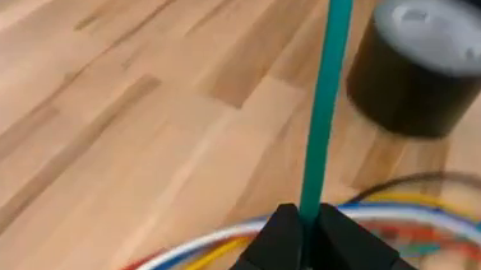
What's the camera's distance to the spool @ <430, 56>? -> The camera is 29.0 cm from the spool @ <430, 56>.
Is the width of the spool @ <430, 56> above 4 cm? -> yes
